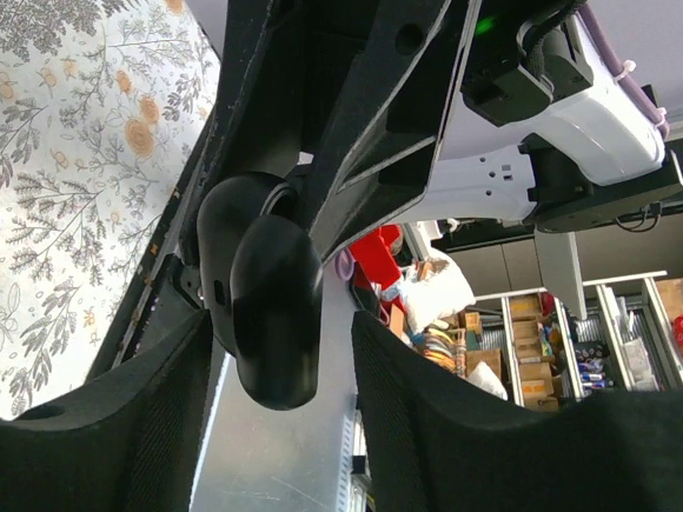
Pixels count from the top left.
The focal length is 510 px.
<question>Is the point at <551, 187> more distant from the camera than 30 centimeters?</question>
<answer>Yes</answer>
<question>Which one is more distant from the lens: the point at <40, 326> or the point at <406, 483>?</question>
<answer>The point at <40, 326> is more distant.</answer>
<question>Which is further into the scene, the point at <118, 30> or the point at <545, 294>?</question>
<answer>The point at <545, 294>.</answer>
